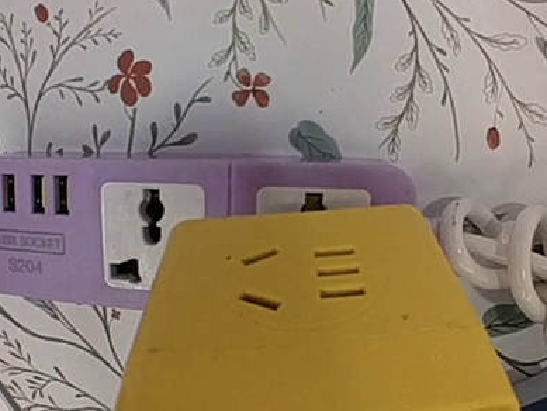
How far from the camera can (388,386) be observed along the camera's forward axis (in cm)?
6.3

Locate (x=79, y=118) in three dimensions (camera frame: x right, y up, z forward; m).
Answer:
(-0.075, 0.032, 0.173)

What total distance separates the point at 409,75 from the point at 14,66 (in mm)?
156

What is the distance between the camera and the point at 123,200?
14.5 centimetres

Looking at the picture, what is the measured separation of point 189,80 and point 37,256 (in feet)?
0.269

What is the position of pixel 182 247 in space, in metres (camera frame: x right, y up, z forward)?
(-0.019, -0.008, 0.097)

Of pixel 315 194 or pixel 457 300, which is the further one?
pixel 315 194

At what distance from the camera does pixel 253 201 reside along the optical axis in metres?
0.142

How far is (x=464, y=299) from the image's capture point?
7.6 cm

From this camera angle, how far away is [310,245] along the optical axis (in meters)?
0.094

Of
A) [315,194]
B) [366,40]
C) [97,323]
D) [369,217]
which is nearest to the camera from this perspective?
[369,217]

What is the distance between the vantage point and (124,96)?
6.73 inches

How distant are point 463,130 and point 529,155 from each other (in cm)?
2.9

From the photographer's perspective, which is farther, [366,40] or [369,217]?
[366,40]

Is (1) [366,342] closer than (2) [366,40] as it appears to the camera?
Yes

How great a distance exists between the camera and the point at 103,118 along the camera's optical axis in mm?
173

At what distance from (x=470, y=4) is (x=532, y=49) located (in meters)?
0.030

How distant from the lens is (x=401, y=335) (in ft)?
0.232

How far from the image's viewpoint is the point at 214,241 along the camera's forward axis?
9.8 cm

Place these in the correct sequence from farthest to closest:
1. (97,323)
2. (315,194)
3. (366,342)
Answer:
1. (97,323)
2. (315,194)
3. (366,342)

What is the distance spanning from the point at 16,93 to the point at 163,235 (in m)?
0.094

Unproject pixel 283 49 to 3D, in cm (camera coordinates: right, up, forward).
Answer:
(0.3, 5.5, 16.5)
